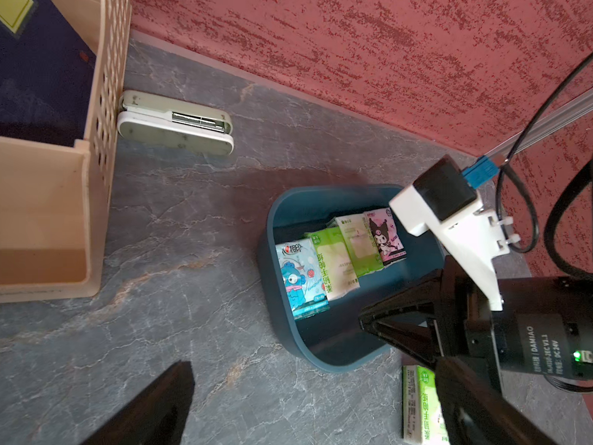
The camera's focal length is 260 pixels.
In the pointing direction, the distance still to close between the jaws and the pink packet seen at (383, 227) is 25.1 cm.
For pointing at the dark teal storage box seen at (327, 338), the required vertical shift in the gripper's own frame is down.
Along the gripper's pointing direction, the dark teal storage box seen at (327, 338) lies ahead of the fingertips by 13.8 cm.
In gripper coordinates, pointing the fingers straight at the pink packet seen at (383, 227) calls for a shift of 9.3 cm to the right and 7.2 cm down.
